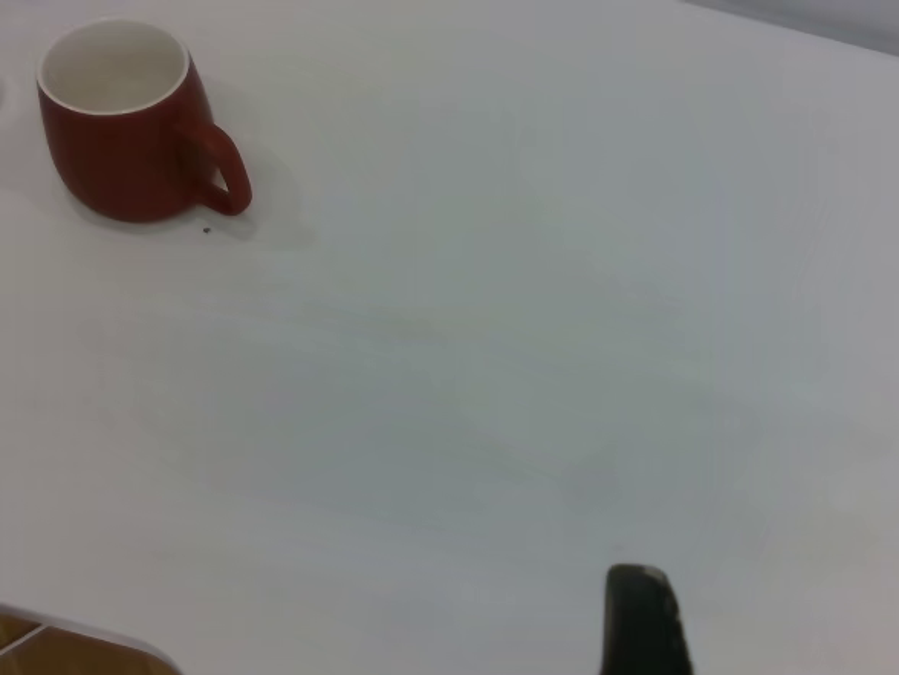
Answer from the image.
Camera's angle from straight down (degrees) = 33
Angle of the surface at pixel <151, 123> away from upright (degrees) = 12
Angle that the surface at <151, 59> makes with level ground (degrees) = 58
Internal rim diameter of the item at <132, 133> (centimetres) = 8
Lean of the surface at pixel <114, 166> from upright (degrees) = 3
